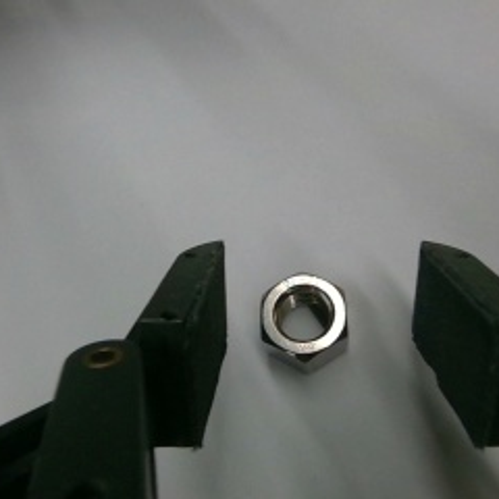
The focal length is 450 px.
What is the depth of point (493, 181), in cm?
13.3
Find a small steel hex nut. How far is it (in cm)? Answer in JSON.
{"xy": [304, 290], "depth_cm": 11.7}
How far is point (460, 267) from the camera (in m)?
0.084
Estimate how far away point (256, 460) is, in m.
0.105
